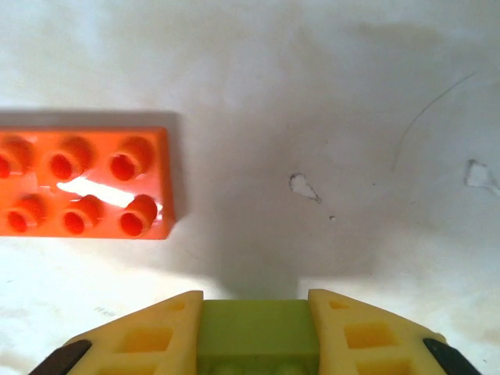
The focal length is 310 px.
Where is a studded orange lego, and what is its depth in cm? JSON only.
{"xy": [73, 183], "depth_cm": 8.3}
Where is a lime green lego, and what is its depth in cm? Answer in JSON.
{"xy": [255, 337], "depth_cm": 7.8}
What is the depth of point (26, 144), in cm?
8.0
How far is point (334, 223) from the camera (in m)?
0.096
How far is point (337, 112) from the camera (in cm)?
8.4
